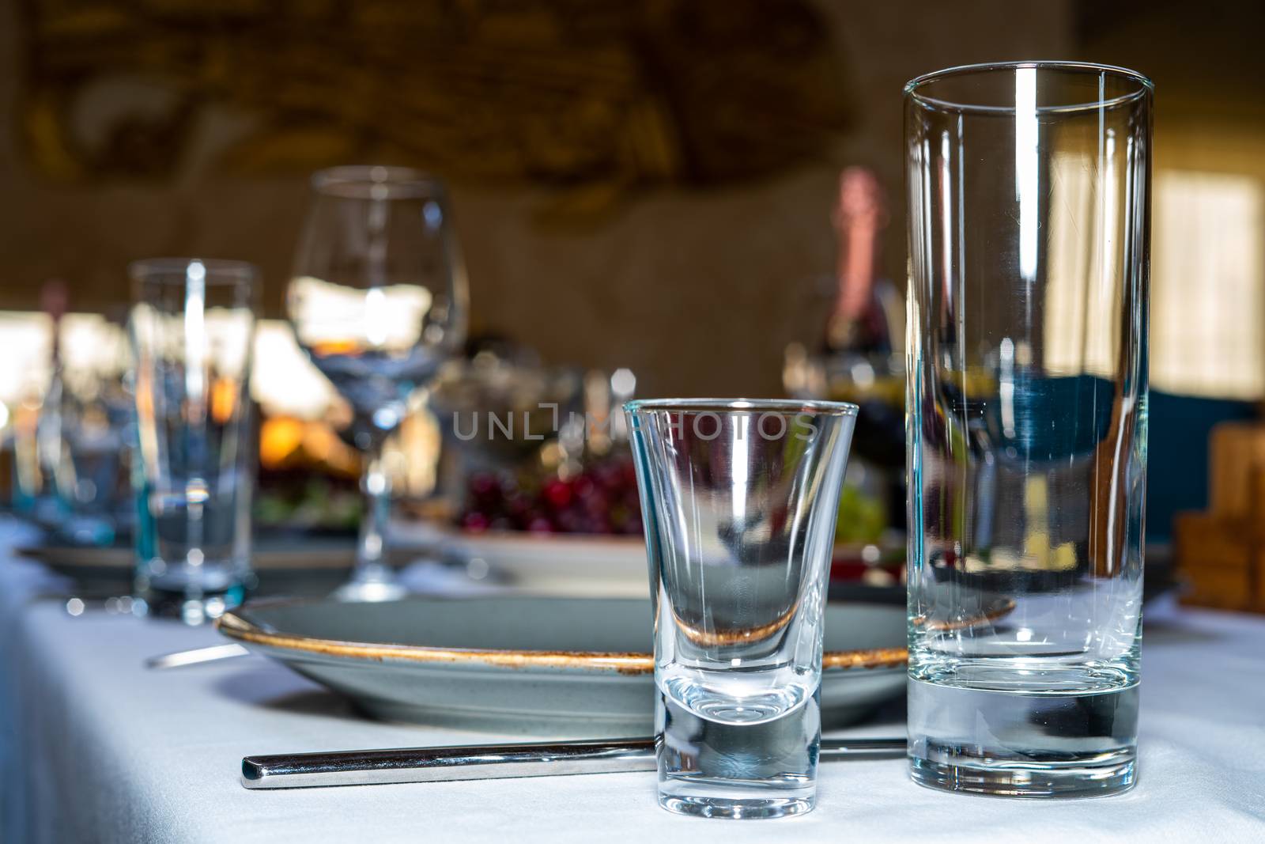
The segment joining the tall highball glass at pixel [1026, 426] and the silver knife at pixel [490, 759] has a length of 16.1cm.
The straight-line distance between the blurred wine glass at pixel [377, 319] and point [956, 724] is 51.1cm.
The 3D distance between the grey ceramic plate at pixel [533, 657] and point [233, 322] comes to 39.4cm.
